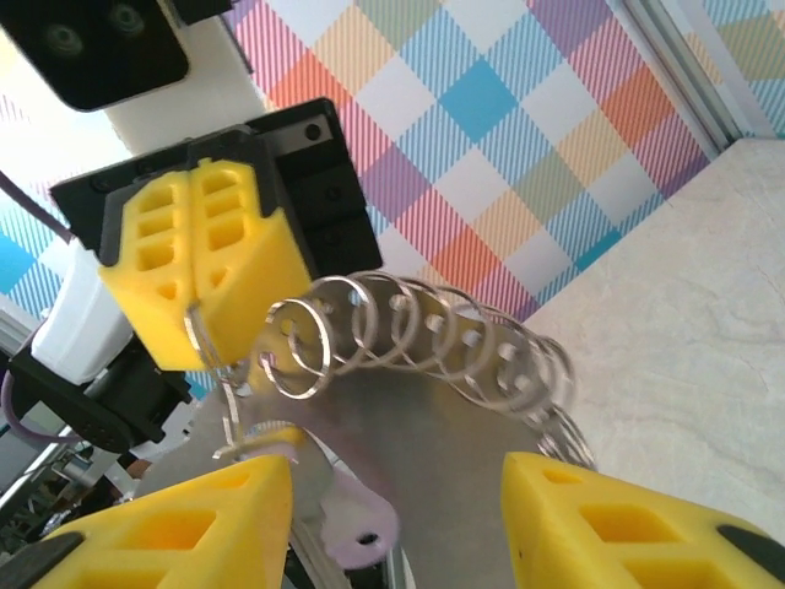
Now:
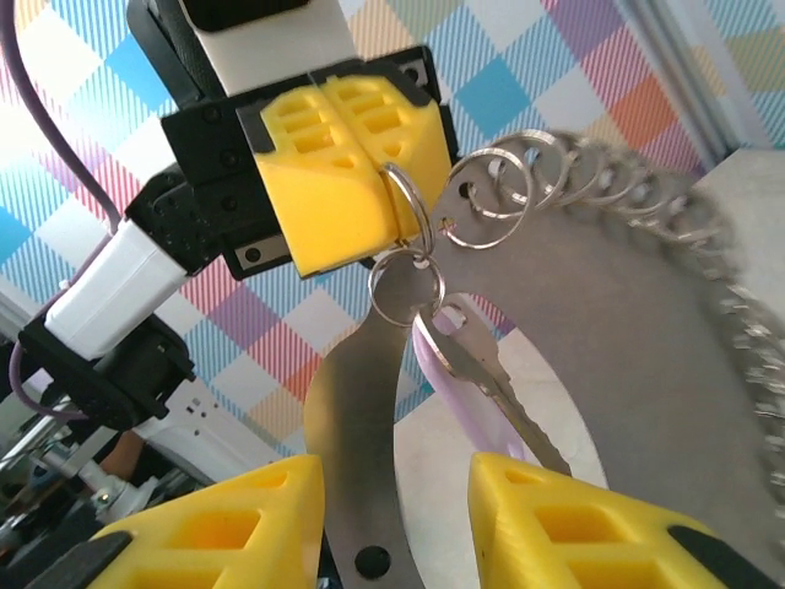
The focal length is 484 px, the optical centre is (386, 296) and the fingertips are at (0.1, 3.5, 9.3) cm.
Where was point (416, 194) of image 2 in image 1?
[208, 347]
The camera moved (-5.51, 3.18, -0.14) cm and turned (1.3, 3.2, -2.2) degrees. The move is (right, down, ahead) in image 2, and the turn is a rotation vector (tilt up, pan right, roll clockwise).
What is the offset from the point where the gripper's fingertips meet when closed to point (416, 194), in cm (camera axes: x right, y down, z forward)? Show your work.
Match in image 1: (208, 347)
Lens distortion: small
Corrected for the turn = (208, 347) rotated by (-1.3, -3.2, 2.2) degrees = (174, 352)
Disparity in x = 174 − 416 = -242 px
Pixels from centre = 174 − 386 = -212 px
Depth = (focal length × move right − pixels from centre × move ahead) / disparity = (484 × (-5.51) − (-212) × (-0.14)) / (-242) = (-2666.84 − 29.68) / (-242) = -2696.52 / (-242) = 11.1 cm
Right of the camera = (x − centre x) × depth / focal length = (416 − 386) × 11.1 / 484 = 0.7 cm
Down from the camera = (y − centre y) × depth / focal length = (194 − 296) × 11.1 / 484 = -2.3 cm
From the fingertips = (right, down, depth) − fingertips = (0.7, -2.3, 11.1) − (0.1, 3.5, 9.3) = (0.6, -5.8, 1.8) cm
Would closing now pinch that exact spot? no
